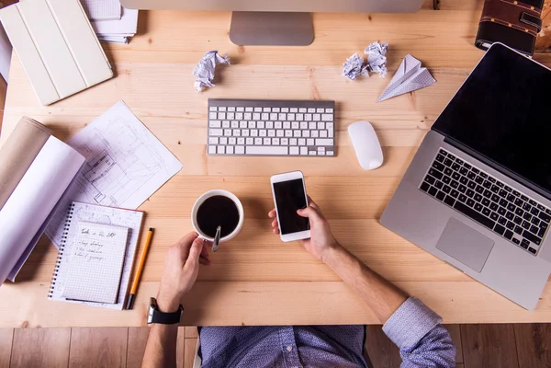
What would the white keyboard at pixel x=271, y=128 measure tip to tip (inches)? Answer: 10.8 in.
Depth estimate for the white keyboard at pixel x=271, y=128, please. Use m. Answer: 1.081 m.
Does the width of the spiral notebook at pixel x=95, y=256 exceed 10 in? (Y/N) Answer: N.
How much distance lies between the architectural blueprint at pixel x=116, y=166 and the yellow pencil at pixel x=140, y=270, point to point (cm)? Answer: 22.7 cm.
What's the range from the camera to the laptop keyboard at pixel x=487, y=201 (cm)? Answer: 106.4 cm.
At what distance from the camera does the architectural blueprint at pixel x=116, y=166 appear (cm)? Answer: 106.0 cm.
